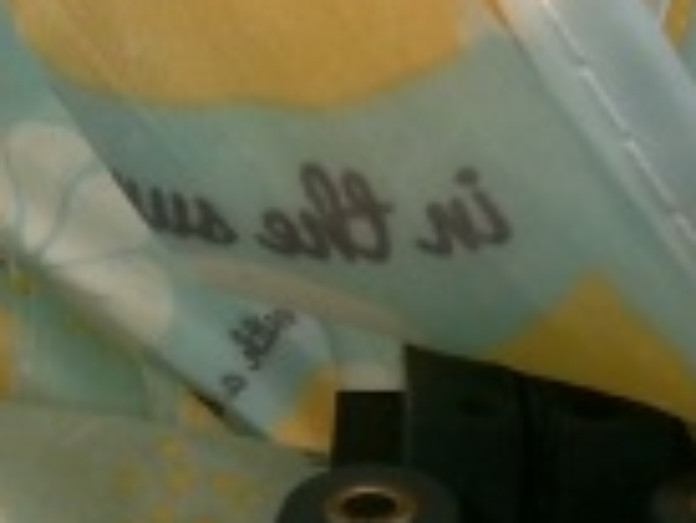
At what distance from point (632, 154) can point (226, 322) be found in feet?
0.194

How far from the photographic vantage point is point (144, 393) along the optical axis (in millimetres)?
119

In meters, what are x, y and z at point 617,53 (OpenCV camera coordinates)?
(0.016, -0.013, 0.066)

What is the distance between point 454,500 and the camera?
0.073 metres

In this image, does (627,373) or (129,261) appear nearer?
(627,373)

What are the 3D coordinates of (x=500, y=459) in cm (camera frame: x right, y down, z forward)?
(1.1, 1.5, 8.0)

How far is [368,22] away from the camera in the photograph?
7.2cm

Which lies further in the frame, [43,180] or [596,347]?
[43,180]

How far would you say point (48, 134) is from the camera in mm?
139

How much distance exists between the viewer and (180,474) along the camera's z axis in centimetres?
10.2

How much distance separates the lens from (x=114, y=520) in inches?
3.91

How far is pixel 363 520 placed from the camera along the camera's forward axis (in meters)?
0.075

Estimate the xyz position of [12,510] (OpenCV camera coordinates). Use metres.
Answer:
(-0.030, 0.022, 0.099)

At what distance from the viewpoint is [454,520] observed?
0.234 feet

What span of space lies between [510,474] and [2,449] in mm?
48

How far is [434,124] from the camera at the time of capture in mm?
73
